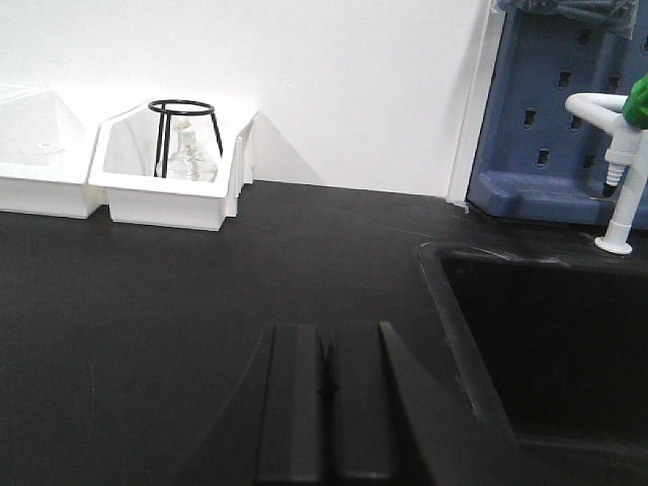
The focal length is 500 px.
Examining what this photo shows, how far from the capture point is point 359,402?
87 mm

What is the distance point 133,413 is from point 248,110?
1.670ft

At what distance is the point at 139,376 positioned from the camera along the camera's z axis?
0.364 metres

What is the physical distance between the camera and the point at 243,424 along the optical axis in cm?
7.9

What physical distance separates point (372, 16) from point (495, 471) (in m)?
0.719

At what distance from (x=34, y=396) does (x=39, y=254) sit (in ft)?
0.711

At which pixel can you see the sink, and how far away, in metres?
(547, 335), 0.641 metres

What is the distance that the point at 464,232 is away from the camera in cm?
67.3

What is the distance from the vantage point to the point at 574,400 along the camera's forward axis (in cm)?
67.8

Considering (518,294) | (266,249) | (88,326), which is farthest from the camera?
(518,294)

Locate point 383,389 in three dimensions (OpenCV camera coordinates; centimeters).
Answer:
(1.1, 3.0, 9.2)

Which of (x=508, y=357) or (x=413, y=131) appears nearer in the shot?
(x=508, y=357)

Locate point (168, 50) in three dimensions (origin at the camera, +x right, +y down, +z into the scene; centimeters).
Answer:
(-22.3, -25.4, 72.6)

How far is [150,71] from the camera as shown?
738mm

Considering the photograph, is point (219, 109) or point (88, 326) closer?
point (88, 326)

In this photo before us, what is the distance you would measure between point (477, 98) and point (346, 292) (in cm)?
39.6

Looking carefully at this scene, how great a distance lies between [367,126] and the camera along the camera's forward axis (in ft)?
2.509

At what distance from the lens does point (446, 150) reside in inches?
30.54
